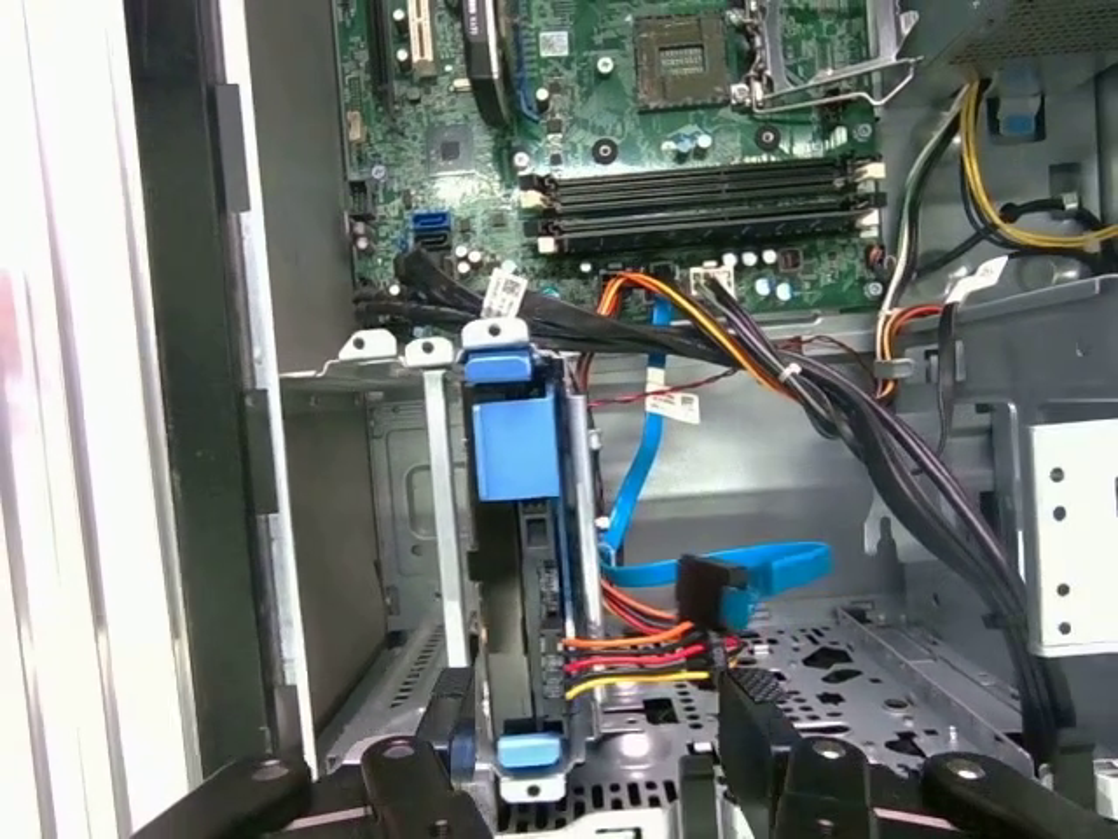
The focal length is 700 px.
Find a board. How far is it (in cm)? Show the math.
Pixel: (428, 156)
Edges: (346, 156), (872, 156)
Size in pixels = 872 - 346 = 526 px
Real size ≈ 23.9 cm
Distance from the camera = focal length · real size / size in pixels = 700 · 23.9 / 526 = 31.8 cm
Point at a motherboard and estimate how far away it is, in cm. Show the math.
Pixel: (565, 144)
Edges: (346, 157), (876, 157)
Size in pixels = 876 - 346 = 530 px
Real size ≈ 24.0 cm
Distance from the camera = focal length · real size / size in pixels = 700 · 24.0 / 530 = 31.7 cm
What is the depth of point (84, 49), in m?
0.344
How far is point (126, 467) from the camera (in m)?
0.350
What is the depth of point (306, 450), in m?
0.247
